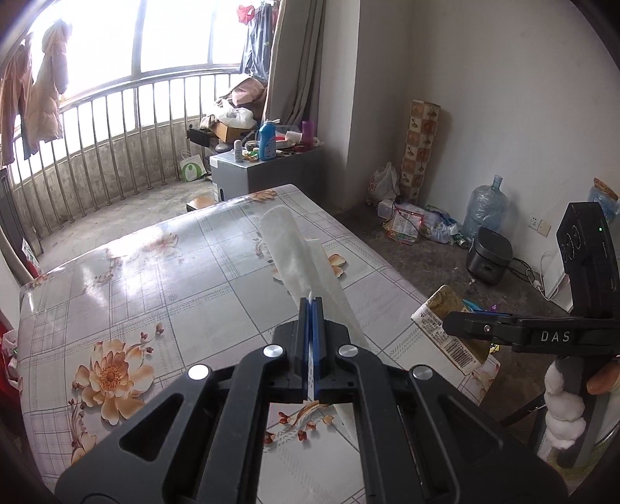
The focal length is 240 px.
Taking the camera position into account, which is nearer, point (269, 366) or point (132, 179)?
point (269, 366)

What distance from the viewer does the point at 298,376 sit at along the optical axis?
70 mm

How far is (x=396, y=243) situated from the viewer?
1.281 metres

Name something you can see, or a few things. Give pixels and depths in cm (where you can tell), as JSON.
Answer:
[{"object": "grey cabinet", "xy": [247, 175], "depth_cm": 99.3}, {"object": "black cooker", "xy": [490, 256], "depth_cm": 92.6}, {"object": "water jug", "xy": [484, 206]}, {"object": "flowered table", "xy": [154, 279], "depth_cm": 30.7}, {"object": "white paper sheet", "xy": [294, 248], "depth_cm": 15.5}, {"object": "balcony railing", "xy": [96, 147]}]

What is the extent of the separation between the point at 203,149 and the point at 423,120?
1.921 meters

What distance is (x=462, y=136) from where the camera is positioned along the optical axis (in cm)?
124.7

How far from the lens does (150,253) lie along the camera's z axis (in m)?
0.353

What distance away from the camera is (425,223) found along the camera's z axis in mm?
1333

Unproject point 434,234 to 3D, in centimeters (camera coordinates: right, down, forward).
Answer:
(74.4, -7.4, 130.6)

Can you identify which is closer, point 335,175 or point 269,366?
point 269,366

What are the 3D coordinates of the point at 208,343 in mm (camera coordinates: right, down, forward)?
(-118, 111, 238)

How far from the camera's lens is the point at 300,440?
161 mm

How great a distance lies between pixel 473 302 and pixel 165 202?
2.120 m

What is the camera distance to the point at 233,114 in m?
1.319

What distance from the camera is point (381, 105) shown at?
51.13 inches

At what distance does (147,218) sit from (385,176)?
1681 millimetres

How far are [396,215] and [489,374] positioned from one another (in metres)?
1.253
